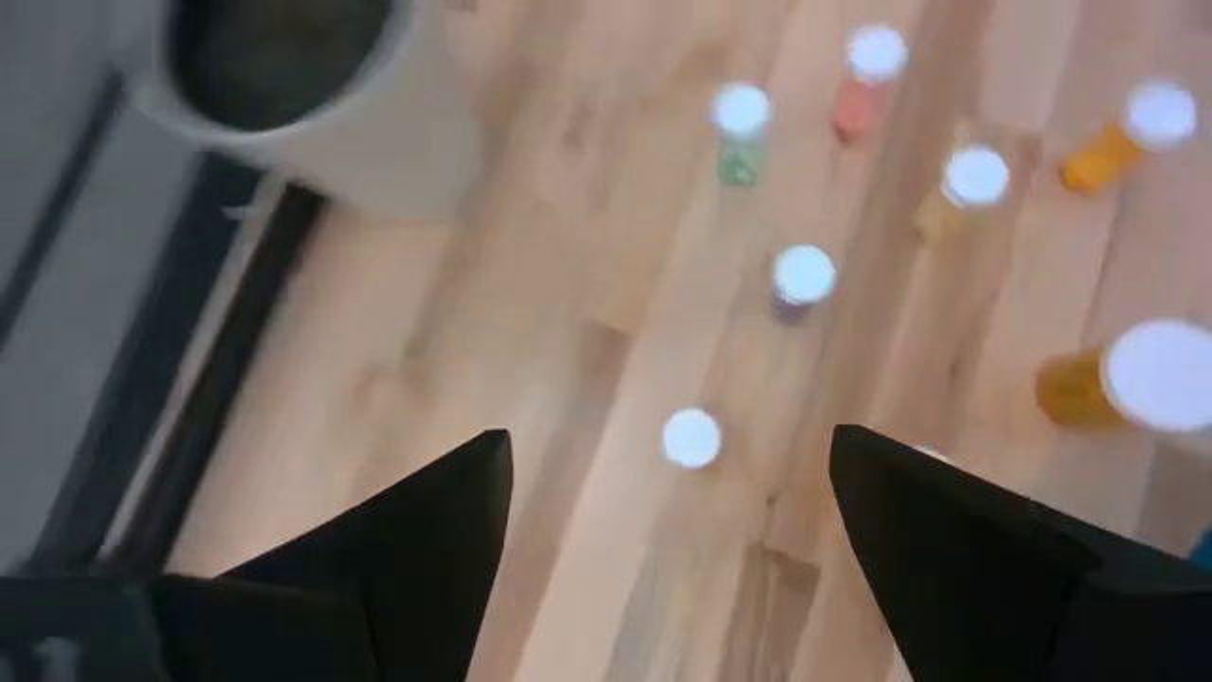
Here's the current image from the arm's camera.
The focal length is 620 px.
breadth of the white cap at (692, 429) (millimetres) = 25
the white cap at (692, 429) distance from lens (millimetres) = 275
